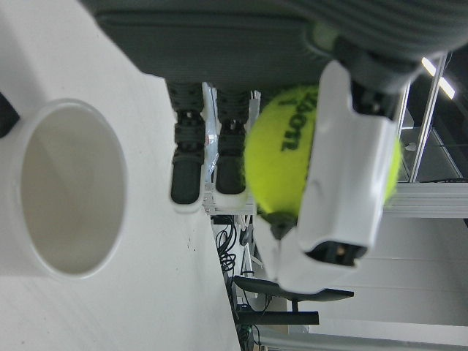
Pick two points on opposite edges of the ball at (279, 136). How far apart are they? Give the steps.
Physical span ≈ 4.1 cm
Endpoints: (270, 213), (285, 91)
Span in pixels = √((285 - 270)² + (213 - 91)²) = 123 px
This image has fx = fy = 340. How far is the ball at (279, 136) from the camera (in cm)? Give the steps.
Depth = focal length × physical span / span in pixels = 340 × 4.1 / 123 = 11.3 cm
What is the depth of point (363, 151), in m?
0.078
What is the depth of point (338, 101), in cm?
7.9
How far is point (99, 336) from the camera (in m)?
0.341
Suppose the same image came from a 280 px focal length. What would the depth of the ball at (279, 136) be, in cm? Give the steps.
Depth = focal length × physical span / span in pixels = 280 × 4.1 / 123 = 9.3 cm
